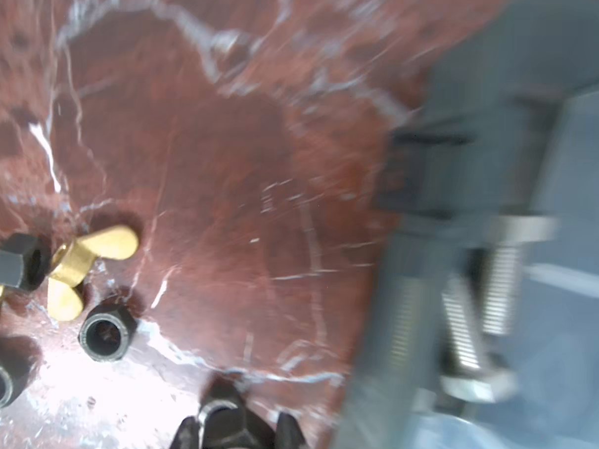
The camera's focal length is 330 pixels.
Between point <476, 235> and point <428, 109>, the one lying at greater depth is point <428, 109>.
Straight-line distance, point <570, 110> to point <428, 109>: 63 millimeters.
The camera is separated from point <403, 95> by 157 millimeters.
The estimated depth of point <404, 400> from the camera is 120 millimeters.
The estimated depth of point <192, 139> from the camera is 138 millimeters.
The Euclidean distance from point <403, 95> to point <476, 235> measures 69 millimeters.
